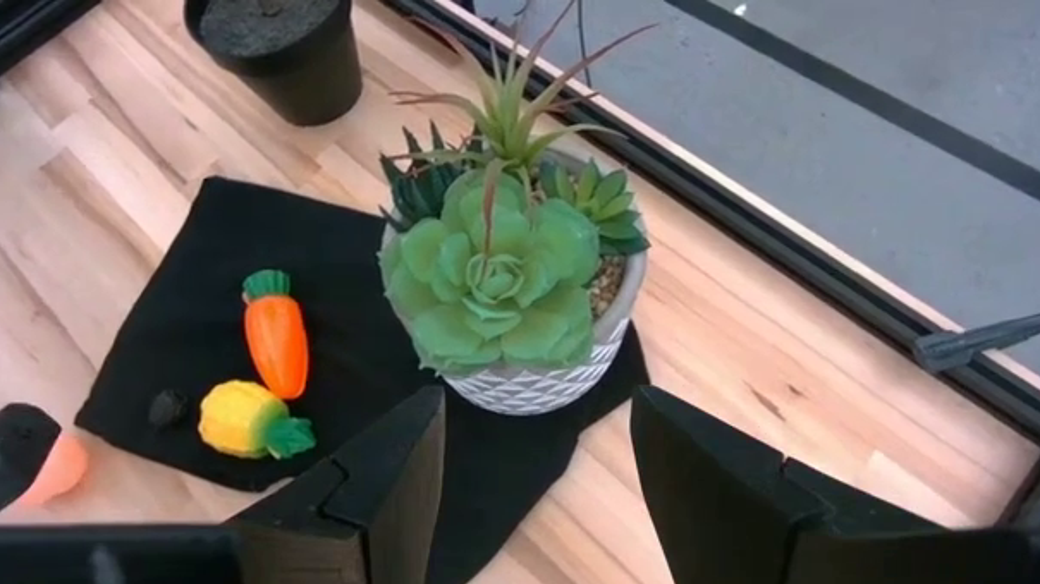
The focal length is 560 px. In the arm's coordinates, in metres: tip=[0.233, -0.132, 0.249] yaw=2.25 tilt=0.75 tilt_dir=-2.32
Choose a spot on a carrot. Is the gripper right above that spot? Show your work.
Carrot: pixel (277, 346)
Going straight down, the gripper lands at: (566, 501)
Gap right in the image ≈ -0.188 m
Gap up in the image ≈ 0.098 m
Image right, in the arm's axes = (cos(yaw), sin(yaw)) = (cos(2.25), sin(2.25)) = (-0.628, 0.778)
Image up, in the arm's axes = (-sin(yaw), cos(yaw)) = (-0.778, -0.628)
Move = gap right × image right + gap up × image up = -0.188 × (-0.628, 0.778) + 0.098 × (-0.778, -0.628) = (0.042, -0.208) m
Target = tip + move = (0.233, -0.132) + (0.042, -0.208) = (0.275, -0.340) m
Length of the move = √(0.042² + (-0.208)²) = 0.212 m
Lined up (within 0.02 m)? 0.212 ≥ 0.02, so no
